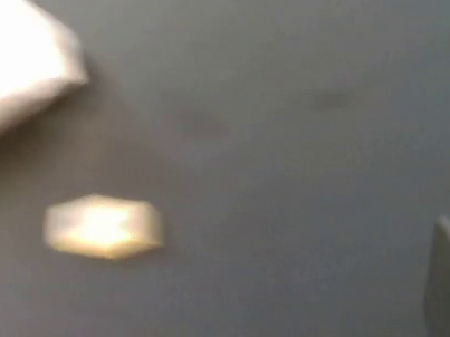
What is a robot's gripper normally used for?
It is used to grasp, hold and move objects.
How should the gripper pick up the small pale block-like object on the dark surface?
Gently, by its opposite sides
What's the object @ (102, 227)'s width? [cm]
I'd say 3.6 centimeters.
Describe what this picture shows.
A blurry view of a dark grey surface with a small, pale yellowish object at the lower left, part of a bright white object at the upper left and a dark shape at the right edge.
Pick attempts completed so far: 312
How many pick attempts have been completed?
312 pick attempts
